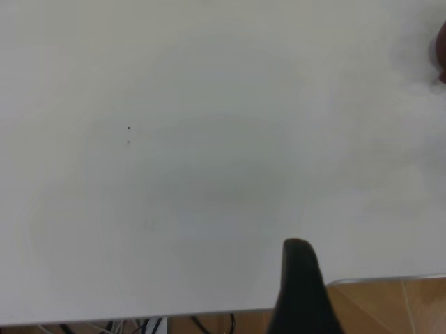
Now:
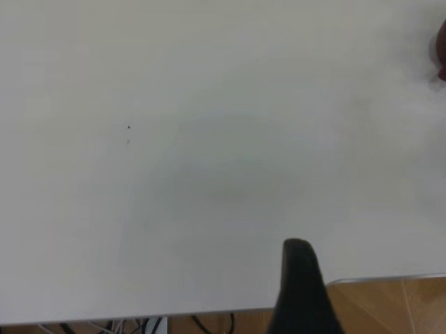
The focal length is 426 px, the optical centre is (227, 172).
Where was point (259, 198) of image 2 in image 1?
[259, 200]
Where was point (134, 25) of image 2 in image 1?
[135, 26]
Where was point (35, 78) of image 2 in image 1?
[36, 80]
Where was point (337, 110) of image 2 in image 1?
[337, 112]
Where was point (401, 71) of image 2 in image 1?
[401, 73]
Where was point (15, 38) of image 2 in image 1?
[16, 39]
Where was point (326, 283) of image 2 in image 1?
[326, 283]
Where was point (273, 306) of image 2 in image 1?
on the gripper
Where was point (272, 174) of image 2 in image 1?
[271, 175]
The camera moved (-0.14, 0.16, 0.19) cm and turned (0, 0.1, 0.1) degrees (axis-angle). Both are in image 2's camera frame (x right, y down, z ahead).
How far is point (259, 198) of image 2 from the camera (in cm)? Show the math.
Match in image 1: (259, 200)
Lens distortion: small
With the camera's turn undone = (259, 200) rotated by (0, -0.1, -0.1) degrees = (258, 200)
Disparity in y = 200 - 198 = 2 px, too small to triangulate
Depth by eye ≈ 51.2 cm
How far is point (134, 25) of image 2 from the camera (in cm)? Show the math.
Match in image 1: (135, 26)
Lens distortion: small
With the camera's turn undone = (135, 26) rotated by (0, -0.1, -0.1) degrees = (134, 26)
Disparity in y = 26 - 25 = 1 px, too small to triangulate
Depth by eye ≈ 63.2 cm
